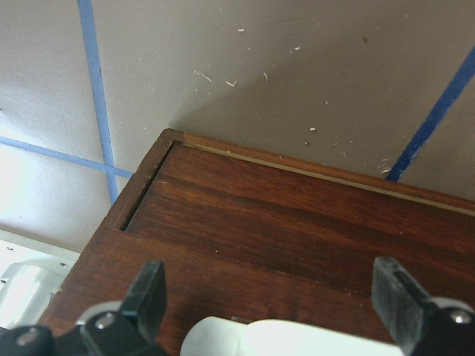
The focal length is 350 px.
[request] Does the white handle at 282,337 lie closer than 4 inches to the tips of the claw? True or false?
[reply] true
